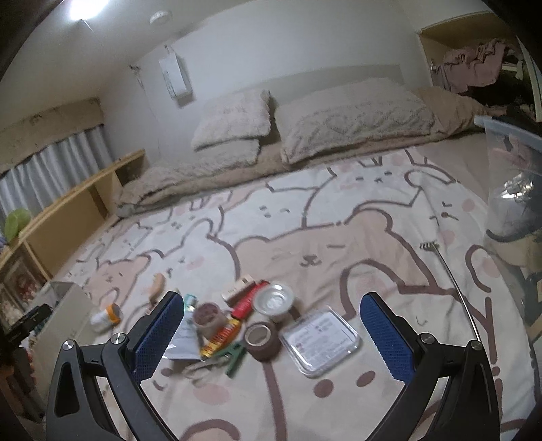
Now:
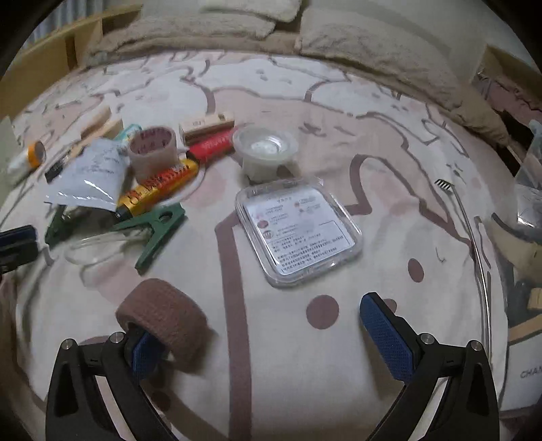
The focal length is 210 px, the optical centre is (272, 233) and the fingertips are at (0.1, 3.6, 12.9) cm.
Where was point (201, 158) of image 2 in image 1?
[241, 317]
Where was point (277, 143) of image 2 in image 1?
[281, 295]
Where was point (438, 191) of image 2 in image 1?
[422, 255]
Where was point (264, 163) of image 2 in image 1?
[277, 314]
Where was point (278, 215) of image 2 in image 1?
[306, 337]
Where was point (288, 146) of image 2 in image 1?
[287, 295]
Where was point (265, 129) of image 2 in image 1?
[272, 288]
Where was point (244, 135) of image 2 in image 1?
[260, 297]
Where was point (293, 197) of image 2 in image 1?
[314, 323]
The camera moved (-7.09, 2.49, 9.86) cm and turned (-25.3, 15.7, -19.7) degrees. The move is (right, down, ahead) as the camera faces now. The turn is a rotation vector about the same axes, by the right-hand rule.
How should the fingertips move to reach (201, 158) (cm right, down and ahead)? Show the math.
Match in image 1: (241, 317)
Lens distortion: too large to triangulate
Estimated depth: about 15.7 cm
Right of the camera: about -5.9 cm
Down from the camera: about -6.1 cm
From the fingertips = (right, down, depth) - fingertips = (-5.9, -6.1, 15.7) - (0.1, 3.6, 12.9) = (-6.0, -9.7, 2.8) cm
Would the fingertips close on that exact spot? no
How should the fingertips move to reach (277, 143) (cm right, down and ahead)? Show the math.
Match in image 1: (281, 295)
Lens distortion: small
With the camera's turn undone = (281, 295) rotated by (25.3, -15.7, 19.7) degrees = (218, 191)
Disparity in x = 218 - 277 = -59 px
Pixels from centre = 218 - 272 = -54 px
Depth = (focal length * move right - pixels from centre * move ahead) / disparity = (210 * (-7.09) - (-54) * 9.86) / (-59) = (-1488.9 - (-532.44)) / (-59) = -956.46 / (-59) = 16.2 cm
Right of the camera: about 0.4 cm
Down from the camera: about -7.4 cm
From the fingertips = (right, down, depth) - fingertips = (0.4, -7.4, 16.2) - (0.1, 3.6, 12.9) = (0.3, -11.0, 3.3) cm
Would the fingertips close on that exact spot? no
